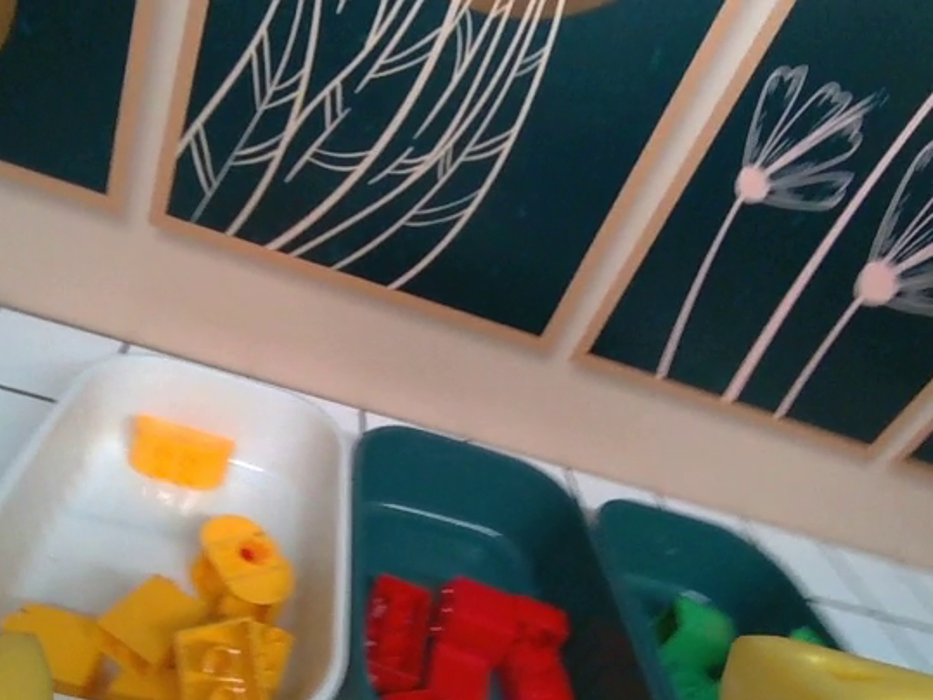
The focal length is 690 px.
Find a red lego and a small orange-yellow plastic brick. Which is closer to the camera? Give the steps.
Red lego: at (397, 628), depth ≈ 37.3 cm
Small orange-yellow plastic brick: at (189, 458), depth ≈ 42.5 cm
Comparison: 37.3 < 42.5
Closer: red lego
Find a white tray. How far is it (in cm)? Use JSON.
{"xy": [73, 529], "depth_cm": 37.7}
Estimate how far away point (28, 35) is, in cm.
42.8
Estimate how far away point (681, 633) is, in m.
0.447
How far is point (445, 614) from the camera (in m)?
0.387
